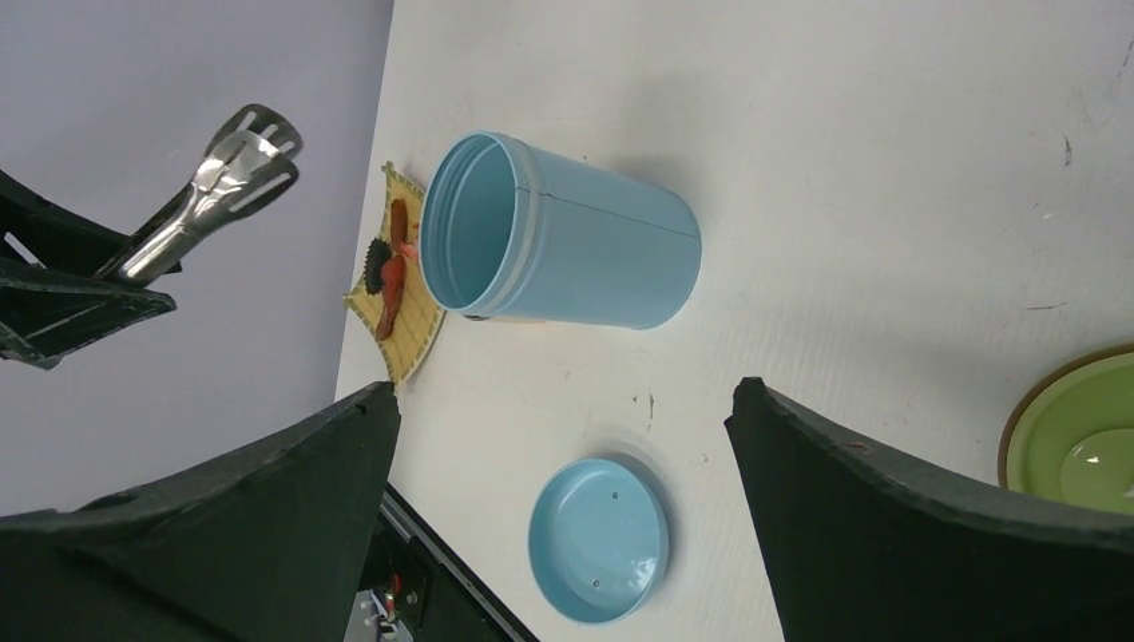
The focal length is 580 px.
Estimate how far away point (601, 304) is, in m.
0.36
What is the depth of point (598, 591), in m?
0.41
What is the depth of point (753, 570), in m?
0.34
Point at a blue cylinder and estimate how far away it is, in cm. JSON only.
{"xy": [556, 241], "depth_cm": 30.6}
